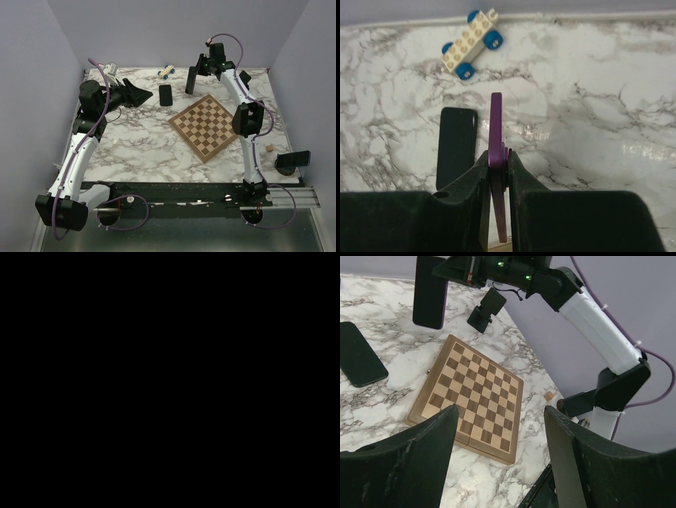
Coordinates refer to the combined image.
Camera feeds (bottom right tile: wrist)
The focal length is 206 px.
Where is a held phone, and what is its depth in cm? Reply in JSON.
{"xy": [430, 290], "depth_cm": 43.7}
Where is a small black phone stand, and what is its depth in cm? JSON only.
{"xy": [487, 308], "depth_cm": 69.1}
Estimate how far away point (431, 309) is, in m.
0.437
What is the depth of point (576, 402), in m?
0.772
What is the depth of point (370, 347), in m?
0.448
